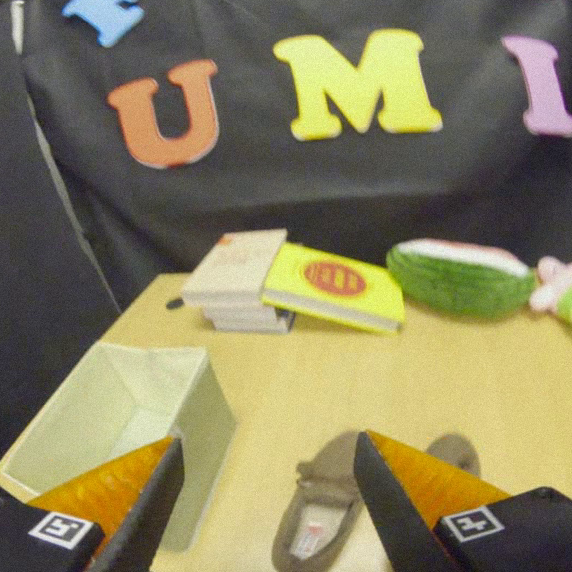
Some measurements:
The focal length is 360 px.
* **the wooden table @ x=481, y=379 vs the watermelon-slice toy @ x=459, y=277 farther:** the watermelon-slice toy
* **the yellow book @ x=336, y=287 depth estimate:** 64 cm
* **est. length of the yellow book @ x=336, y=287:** 26 cm
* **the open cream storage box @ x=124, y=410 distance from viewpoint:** 51 cm
